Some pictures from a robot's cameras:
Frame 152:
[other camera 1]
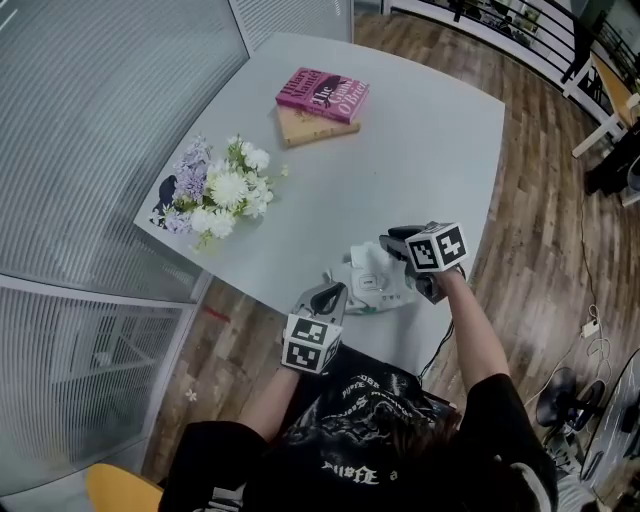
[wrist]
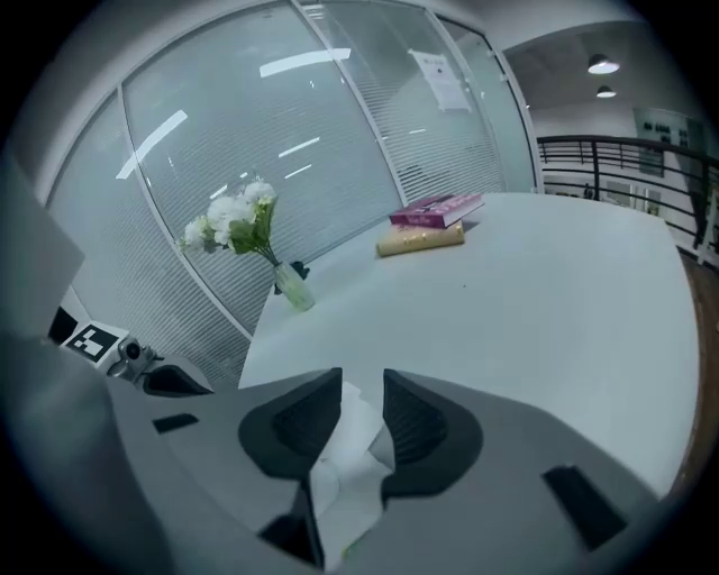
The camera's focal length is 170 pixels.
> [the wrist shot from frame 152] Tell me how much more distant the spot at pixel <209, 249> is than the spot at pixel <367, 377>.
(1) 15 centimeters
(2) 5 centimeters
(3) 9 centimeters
3
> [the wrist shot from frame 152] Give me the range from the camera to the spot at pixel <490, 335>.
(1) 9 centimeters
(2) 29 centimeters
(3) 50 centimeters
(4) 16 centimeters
4
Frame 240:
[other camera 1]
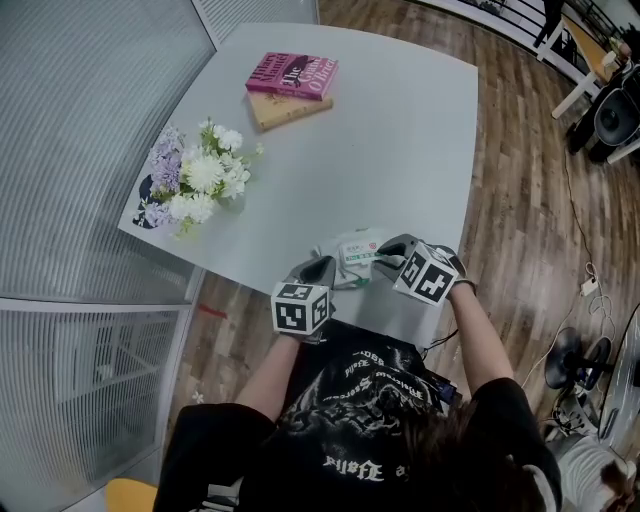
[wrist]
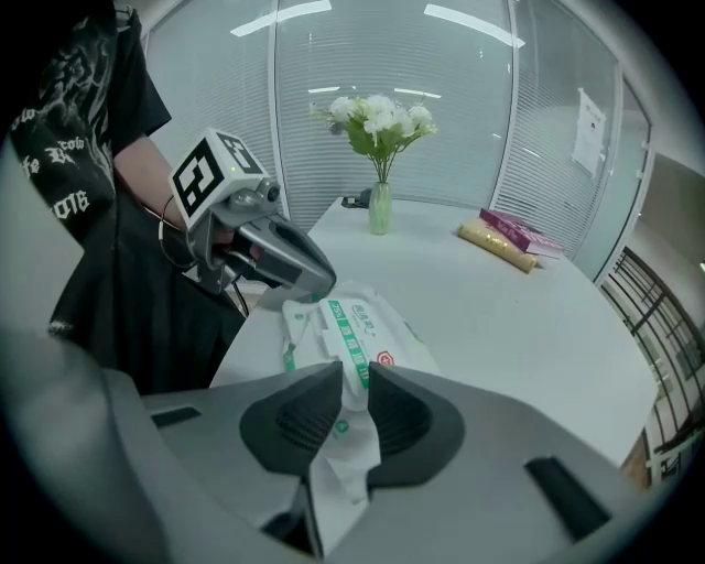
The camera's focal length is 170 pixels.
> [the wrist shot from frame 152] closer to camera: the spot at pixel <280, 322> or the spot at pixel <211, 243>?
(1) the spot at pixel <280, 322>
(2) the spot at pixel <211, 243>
2
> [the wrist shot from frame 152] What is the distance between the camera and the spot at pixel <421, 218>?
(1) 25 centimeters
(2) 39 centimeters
2
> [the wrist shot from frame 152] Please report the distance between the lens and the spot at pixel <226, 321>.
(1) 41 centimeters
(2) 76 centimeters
2
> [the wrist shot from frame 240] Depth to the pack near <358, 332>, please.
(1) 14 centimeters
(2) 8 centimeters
1
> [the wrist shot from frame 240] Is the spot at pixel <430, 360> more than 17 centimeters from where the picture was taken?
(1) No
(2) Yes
1
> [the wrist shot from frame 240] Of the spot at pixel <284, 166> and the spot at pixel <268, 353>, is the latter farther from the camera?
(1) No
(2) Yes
1
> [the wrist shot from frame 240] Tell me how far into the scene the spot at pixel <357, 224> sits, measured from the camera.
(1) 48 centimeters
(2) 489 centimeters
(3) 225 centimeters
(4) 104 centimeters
1
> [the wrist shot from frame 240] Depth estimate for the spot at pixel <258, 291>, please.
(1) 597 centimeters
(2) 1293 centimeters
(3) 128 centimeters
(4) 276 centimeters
3
